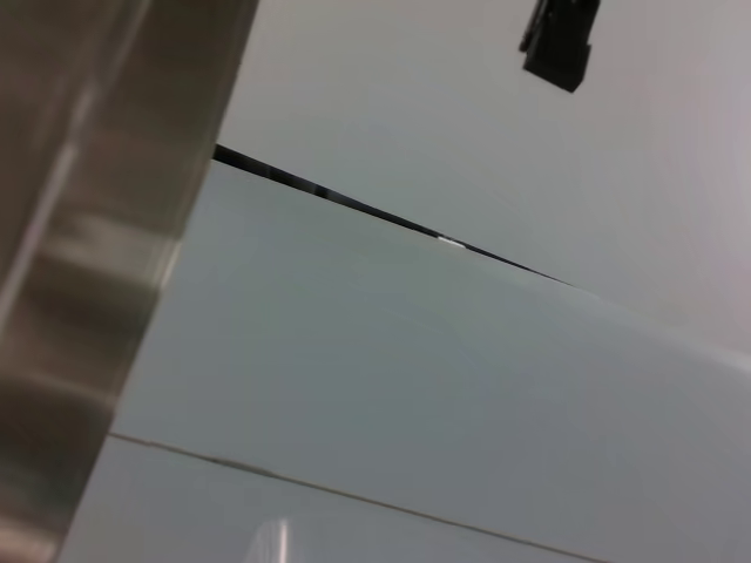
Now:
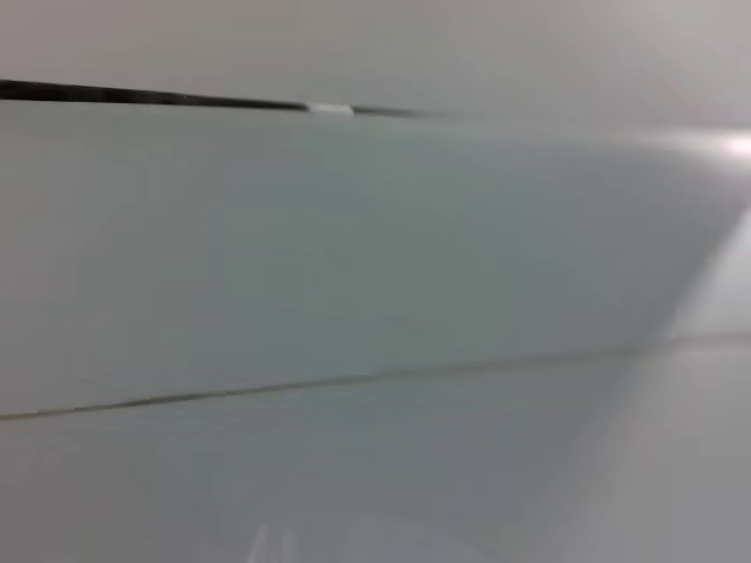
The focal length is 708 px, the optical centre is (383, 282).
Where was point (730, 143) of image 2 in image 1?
out of view
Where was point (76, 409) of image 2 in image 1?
[165, 446]
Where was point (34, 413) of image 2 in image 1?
[128, 435]
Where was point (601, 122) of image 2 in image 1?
[728, 356]
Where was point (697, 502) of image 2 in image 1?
out of view
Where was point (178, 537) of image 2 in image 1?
out of view
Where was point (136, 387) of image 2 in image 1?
[223, 446]
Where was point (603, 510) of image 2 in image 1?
out of view
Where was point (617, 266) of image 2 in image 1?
[712, 506]
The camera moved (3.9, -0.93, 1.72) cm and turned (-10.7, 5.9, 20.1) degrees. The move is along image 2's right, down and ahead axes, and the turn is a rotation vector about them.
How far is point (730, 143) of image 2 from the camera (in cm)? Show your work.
Match in image 1: out of view, so can't triangulate
Depth by eye ~ 94.4 cm
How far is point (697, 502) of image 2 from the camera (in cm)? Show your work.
Match in image 1: out of view, so can't triangulate
Depth by eye ~ 54.2 cm
